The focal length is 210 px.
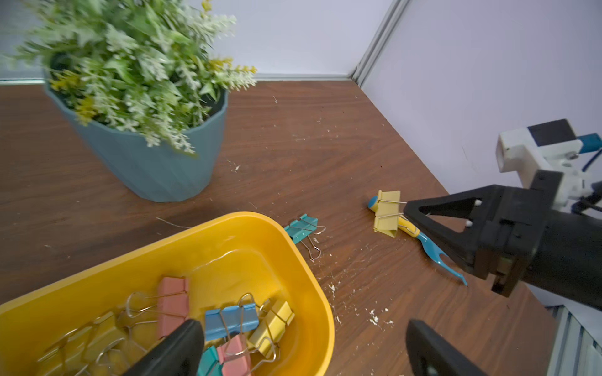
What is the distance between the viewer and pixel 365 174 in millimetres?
423

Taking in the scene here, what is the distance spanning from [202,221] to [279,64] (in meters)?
0.38

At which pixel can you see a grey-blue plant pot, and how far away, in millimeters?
(146, 162), 185 millimeters

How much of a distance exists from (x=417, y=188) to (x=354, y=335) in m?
0.33

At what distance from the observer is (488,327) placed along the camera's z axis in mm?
345

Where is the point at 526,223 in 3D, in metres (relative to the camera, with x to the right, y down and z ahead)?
(0.148, 0.012, 0.138)

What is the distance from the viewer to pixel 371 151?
0.47m

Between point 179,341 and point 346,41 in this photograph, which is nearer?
point 179,341

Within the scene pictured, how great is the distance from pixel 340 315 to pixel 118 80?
1.005ft

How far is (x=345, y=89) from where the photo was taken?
564mm

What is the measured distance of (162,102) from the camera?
6.00 inches

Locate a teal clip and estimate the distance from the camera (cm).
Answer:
(301,227), 29.5 cm

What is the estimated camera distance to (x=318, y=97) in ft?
1.64

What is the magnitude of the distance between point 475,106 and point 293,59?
0.40m

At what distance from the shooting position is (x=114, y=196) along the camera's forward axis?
9.70 inches

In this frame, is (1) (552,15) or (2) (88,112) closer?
(2) (88,112)

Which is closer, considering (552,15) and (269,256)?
(269,256)

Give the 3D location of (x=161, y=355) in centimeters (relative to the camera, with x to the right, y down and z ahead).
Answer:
(-4.5, 4.6, 6.8)

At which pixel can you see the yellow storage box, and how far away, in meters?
[294, 250], 0.222 meters

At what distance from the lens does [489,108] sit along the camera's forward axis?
42.8 cm

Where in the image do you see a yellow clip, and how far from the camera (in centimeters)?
(387, 211), 24.7 centimeters
